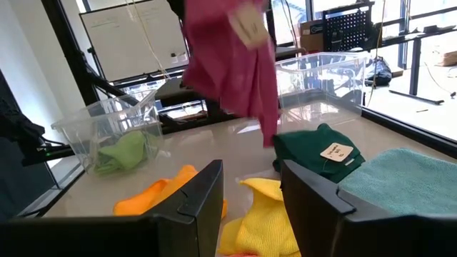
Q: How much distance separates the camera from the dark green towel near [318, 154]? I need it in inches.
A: 14.6
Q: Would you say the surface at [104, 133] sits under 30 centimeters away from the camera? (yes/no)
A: No
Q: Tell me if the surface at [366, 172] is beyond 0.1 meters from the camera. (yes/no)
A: Yes
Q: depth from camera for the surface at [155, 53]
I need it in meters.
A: 3.300
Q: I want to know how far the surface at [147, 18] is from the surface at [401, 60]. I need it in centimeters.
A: 375.2
